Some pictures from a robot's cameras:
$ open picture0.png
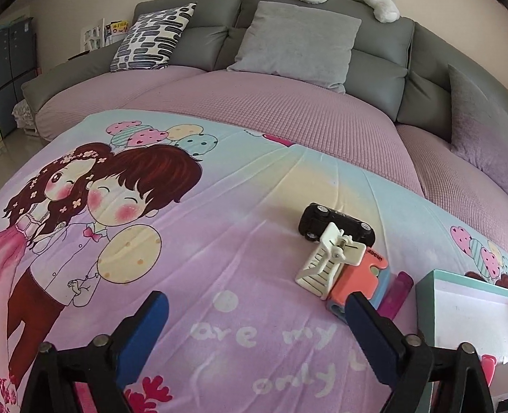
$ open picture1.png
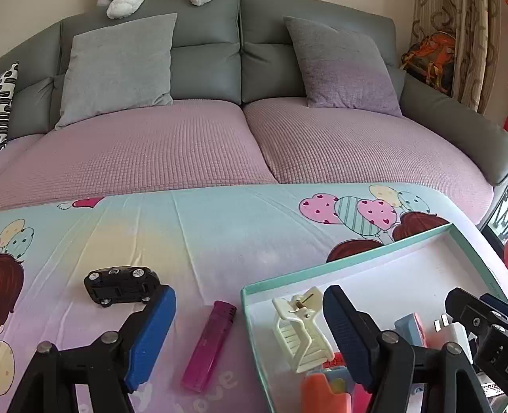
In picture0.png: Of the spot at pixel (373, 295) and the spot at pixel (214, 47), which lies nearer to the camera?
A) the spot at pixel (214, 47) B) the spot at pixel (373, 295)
B
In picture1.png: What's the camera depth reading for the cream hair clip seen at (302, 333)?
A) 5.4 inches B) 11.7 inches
A
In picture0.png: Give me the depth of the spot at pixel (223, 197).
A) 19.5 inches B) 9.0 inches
B
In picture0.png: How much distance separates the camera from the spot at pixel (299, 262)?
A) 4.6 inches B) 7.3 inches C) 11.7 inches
B
